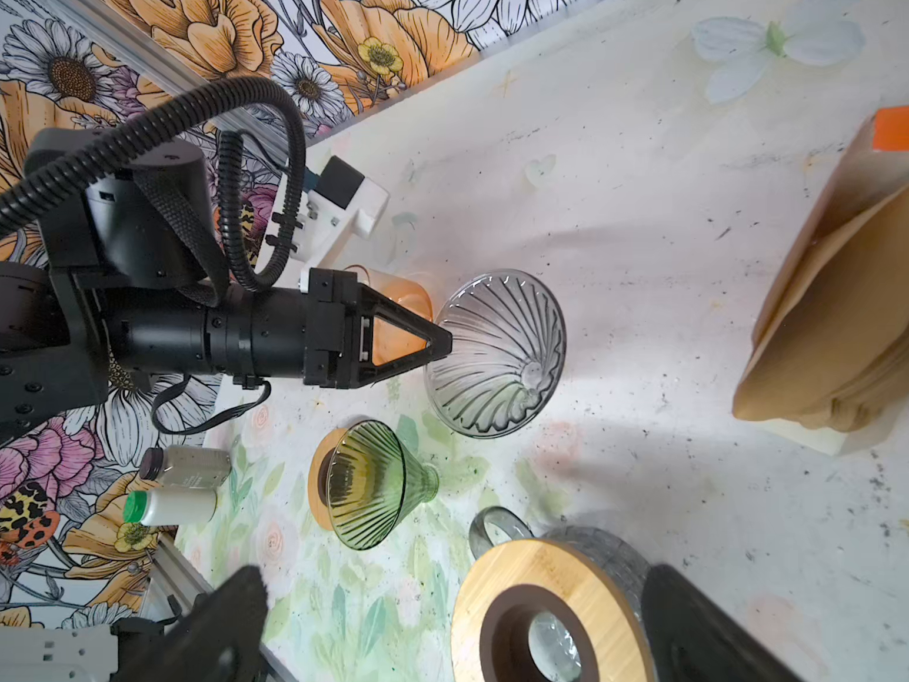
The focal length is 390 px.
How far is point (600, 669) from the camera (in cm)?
16.7
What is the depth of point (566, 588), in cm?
18.4
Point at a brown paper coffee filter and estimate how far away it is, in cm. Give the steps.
Location: (874, 260)
Endpoints: (805, 256), (908, 320)
Apparent span = √((908 - 805)² + (320 - 256)²) = 121 px
Physical span ≈ 4.8 cm
Depth = focal length · physical span / apparent span = 390 · 4.8 / 121 = 15.5 cm
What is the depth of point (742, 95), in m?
0.297
